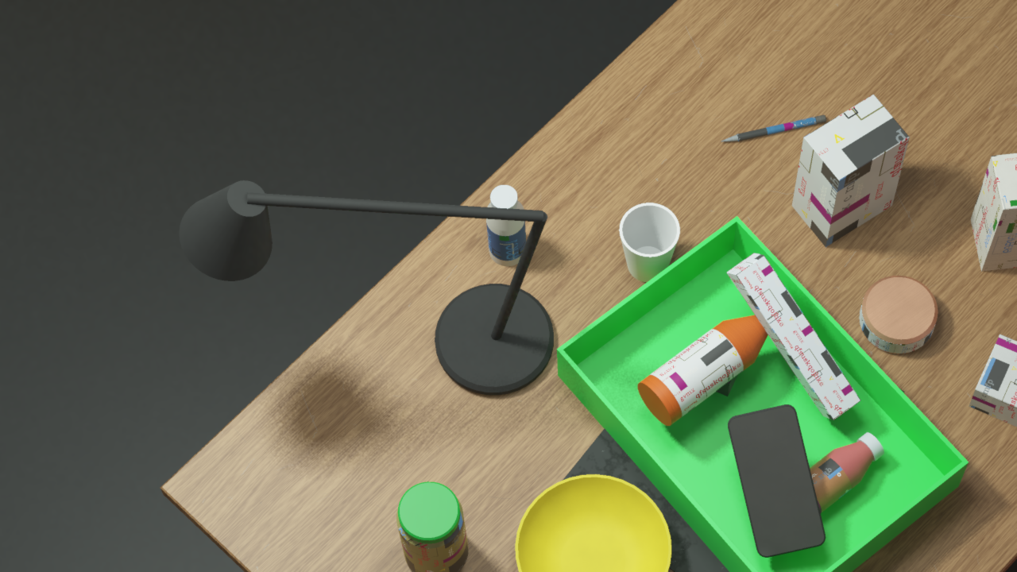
distance from camera to the box near (794, 336)? Roughly is fine.
approx. 2.5m
Please report the distance between the lens and the pen near (777, 129). Roughly is fine.
approx. 2.7m
Does the bottle near (505, 232) lie beyond 1.6m of the camera?
yes
How much depth separates the spot at pixel (449, 524) from the spot at pixel (388, 215)? Roughly is fine.
approx. 1.2m
What's the camera depth reading for the spot at pixel (320, 342)? Roughly is fine.
approx. 2.6m
Please report the distance between the lens and the spot at pixel (887, 434). Roughly is fine.
approx. 2.6m
